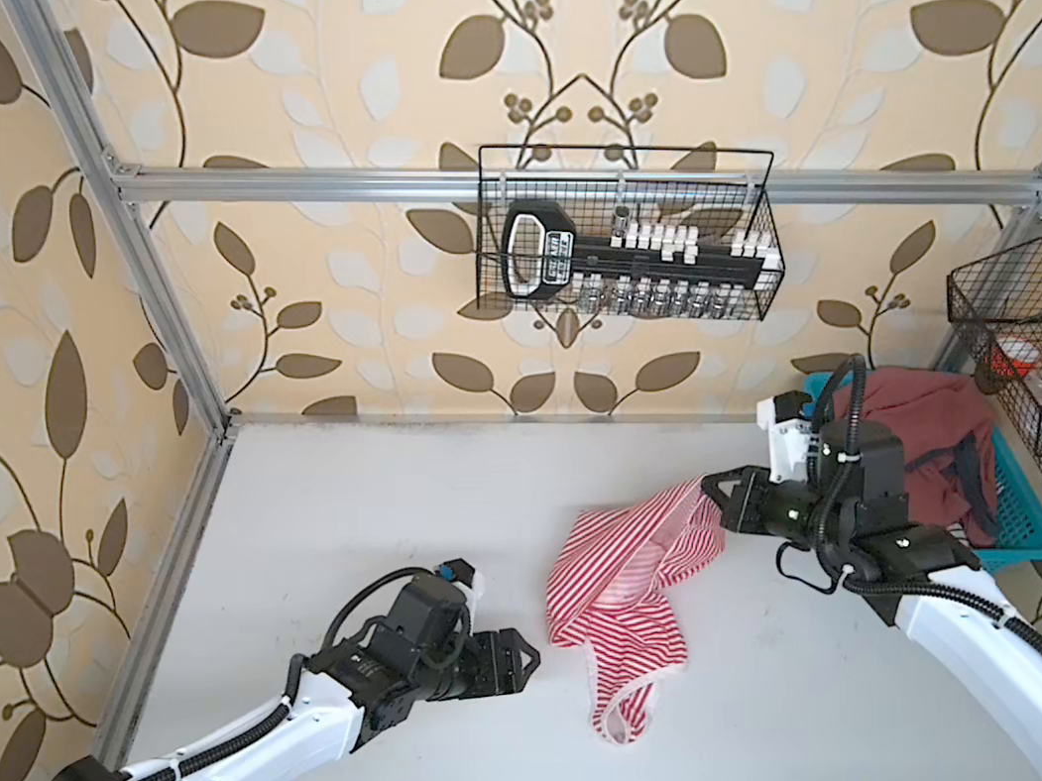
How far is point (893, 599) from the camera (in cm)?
57.2
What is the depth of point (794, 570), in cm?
71.8
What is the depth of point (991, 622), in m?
0.517
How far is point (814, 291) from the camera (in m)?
1.068
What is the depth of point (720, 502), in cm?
78.1
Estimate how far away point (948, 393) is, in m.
1.092
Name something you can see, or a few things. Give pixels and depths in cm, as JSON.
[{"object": "black tool with vials", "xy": [632, 263], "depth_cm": 85.1}]
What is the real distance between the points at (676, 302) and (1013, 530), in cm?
57.6
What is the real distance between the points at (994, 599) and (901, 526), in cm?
10.6
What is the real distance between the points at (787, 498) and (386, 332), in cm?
68.3
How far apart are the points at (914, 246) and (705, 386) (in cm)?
35.4
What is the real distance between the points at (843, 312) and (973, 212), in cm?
20.1
